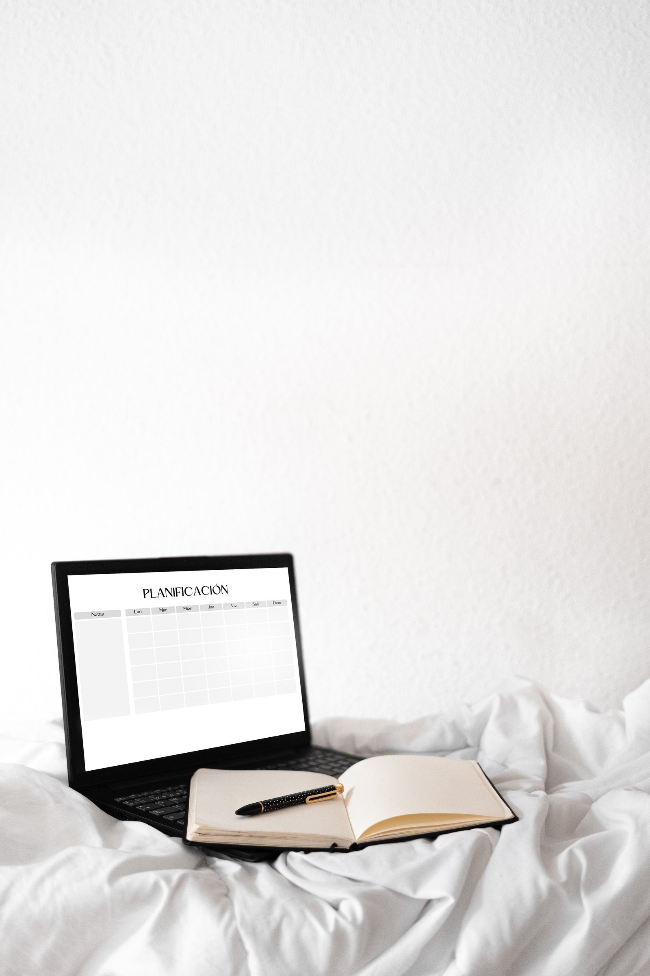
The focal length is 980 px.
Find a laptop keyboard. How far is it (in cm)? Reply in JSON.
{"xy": [177, 794], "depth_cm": 100.0}
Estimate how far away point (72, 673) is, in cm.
102.0
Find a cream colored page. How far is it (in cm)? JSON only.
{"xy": [416, 789], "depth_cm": 94.1}
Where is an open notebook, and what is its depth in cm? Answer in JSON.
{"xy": [347, 814], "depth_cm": 94.0}
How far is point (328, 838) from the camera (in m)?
0.88
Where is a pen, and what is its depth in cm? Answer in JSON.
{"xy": [291, 800], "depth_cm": 93.3}
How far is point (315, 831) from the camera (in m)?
0.88
